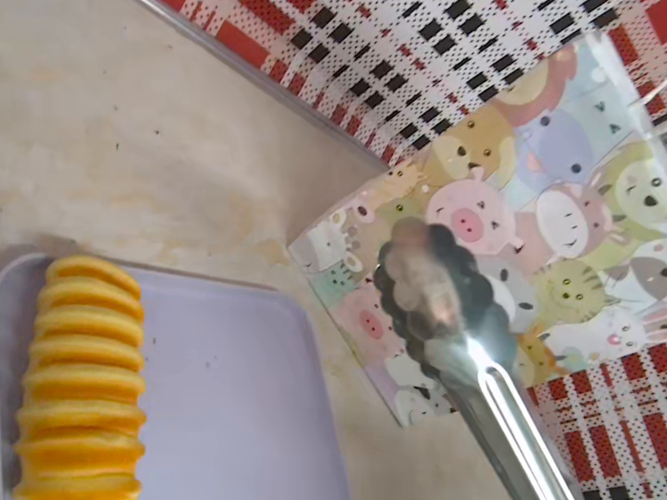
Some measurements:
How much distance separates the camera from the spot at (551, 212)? Roughly 39.4 centimetres.
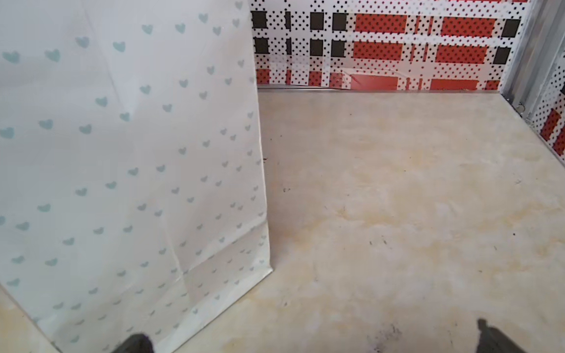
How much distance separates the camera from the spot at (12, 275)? Roughly 12.5 centimetres.
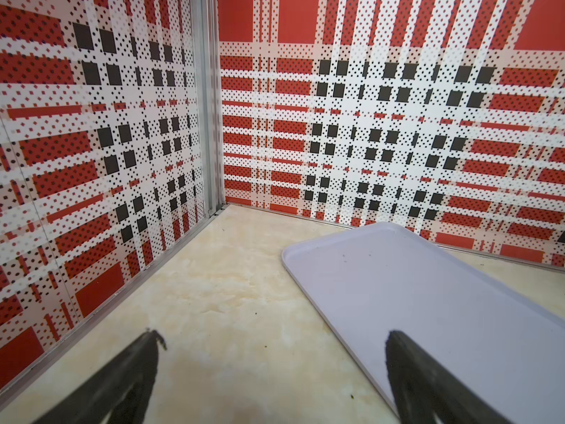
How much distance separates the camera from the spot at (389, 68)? Roughly 41.0 centimetres.
